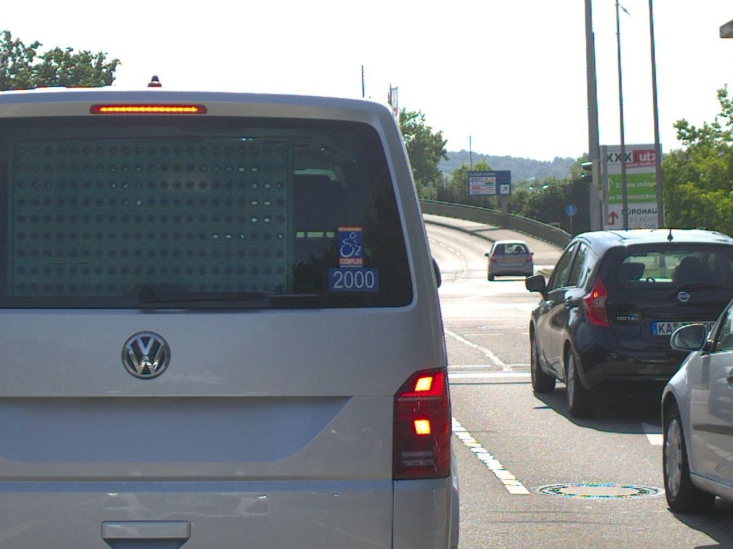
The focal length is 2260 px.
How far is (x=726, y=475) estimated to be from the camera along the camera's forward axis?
37.5 ft

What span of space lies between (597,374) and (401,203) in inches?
459

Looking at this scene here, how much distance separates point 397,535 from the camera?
21.3 feet

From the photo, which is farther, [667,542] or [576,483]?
[576,483]

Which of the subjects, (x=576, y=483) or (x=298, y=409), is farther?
(x=576, y=483)

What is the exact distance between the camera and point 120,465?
21.3 feet

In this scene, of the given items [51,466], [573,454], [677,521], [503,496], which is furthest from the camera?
[573,454]

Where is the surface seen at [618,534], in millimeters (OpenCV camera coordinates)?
(1270, 1307, 11427)

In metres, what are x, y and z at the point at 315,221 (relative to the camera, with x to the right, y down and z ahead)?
(-0.15, -0.15, 6.47)

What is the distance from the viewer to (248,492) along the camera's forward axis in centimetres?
641

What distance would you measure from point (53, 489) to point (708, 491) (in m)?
6.16

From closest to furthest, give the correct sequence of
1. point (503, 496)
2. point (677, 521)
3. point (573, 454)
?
point (677, 521) → point (503, 496) → point (573, 454)

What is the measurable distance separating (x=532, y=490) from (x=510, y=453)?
211cm

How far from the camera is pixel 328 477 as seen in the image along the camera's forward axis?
6443mm

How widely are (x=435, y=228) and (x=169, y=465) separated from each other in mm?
1044

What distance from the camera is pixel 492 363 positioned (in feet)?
81.5

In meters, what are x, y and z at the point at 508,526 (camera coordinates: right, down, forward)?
(0.74, 1.31, 11.78)

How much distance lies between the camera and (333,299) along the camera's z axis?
21.3ft

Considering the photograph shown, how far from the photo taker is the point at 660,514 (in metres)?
12.3

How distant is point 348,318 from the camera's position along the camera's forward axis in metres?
6.45

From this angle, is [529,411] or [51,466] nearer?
[51,466]

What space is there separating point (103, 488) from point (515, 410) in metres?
12.8

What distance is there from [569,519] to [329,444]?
5753mm
